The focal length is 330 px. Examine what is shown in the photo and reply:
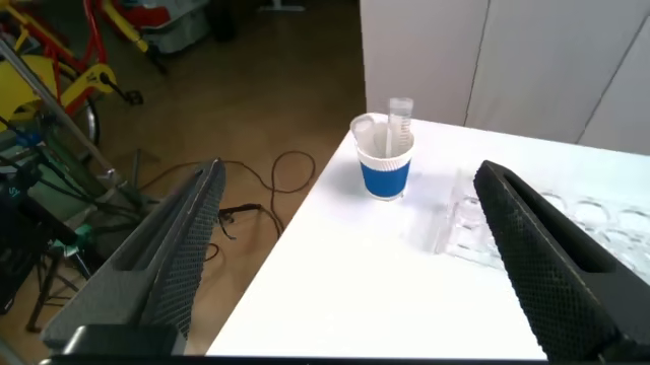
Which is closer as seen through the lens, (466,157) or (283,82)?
(466,157)

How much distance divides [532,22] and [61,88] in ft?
7.327

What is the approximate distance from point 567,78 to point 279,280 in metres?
1.172

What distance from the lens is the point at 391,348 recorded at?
33.8cm

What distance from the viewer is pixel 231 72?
2.375 meters

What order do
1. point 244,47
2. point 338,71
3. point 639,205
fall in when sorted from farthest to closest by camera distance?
1. point 244,47
2. point 338,71
3. point 639,205

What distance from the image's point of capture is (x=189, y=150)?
73.49 inches

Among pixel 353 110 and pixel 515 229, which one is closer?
pixel 515 229

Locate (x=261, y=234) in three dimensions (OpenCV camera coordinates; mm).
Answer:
(-238, 223, 1366)

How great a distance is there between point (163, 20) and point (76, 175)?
81.15 inches

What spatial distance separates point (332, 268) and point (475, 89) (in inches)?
41.93

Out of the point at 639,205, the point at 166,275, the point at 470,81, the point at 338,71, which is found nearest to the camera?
the point at 166,275

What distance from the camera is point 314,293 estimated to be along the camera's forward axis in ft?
1.283

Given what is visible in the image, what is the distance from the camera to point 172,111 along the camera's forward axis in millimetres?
2181

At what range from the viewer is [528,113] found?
1.193 metres

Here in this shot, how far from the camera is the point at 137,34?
227.5cm

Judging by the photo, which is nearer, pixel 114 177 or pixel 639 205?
pixel 639 205

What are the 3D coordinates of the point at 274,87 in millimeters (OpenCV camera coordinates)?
(-287, -611, 2140)

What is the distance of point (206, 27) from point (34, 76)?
7.421 feet

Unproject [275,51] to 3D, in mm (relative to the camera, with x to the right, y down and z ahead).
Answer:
(-325, -982, 2468)

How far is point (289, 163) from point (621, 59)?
1275mm

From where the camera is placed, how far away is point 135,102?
87.42 inches

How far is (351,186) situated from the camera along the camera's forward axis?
49.3 cm
